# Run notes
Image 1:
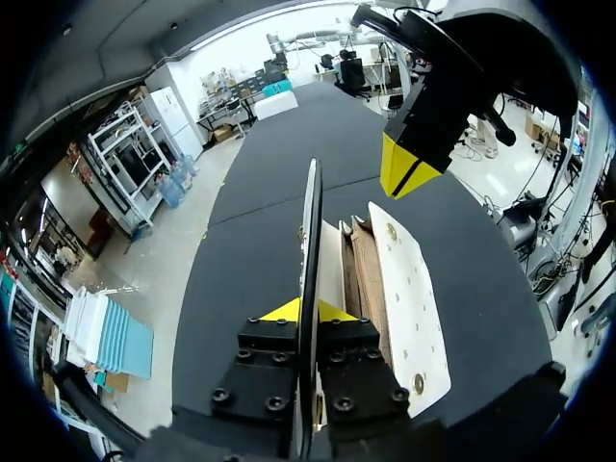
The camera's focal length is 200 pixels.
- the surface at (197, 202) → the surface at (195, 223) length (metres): 0.534
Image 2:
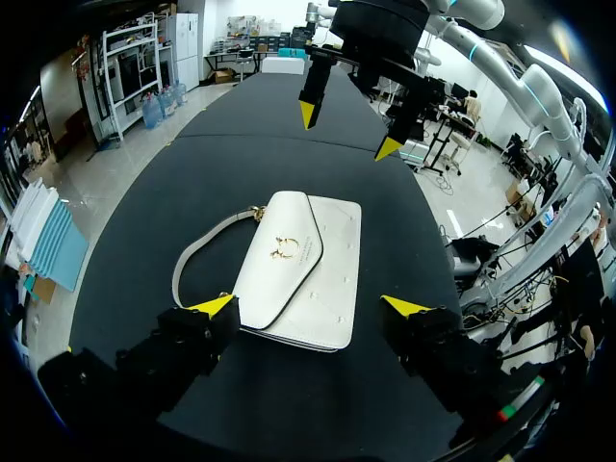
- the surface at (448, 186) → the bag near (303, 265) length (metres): 2.497
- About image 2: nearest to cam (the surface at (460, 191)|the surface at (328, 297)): surface at (328, 297)
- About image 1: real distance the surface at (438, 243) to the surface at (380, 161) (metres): 0.304
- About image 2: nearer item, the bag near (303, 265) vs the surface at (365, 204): bag near (303, 265)
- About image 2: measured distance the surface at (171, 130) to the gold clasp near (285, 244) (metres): 2.931
